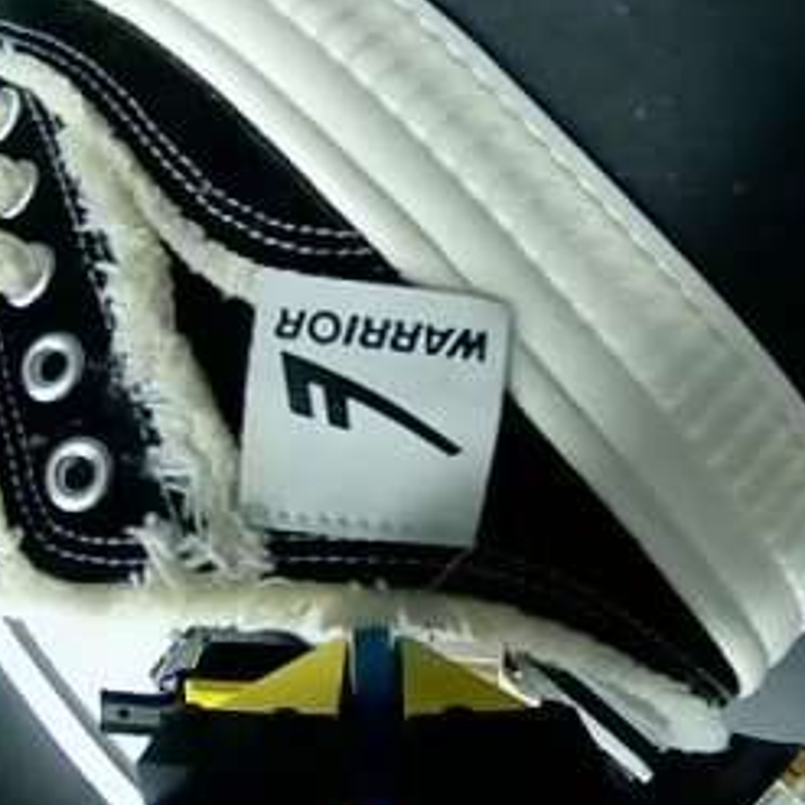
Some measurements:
Input: The white label wider than 7.9 cm? Answer yes or no.
Output: no
Input: With the white label as the fixed target, is the shoe moved down or up in the image?
Output: down
Input: The shoe is the target. Which way does the white label have to move in the image to reach it, right or left?
Output: left
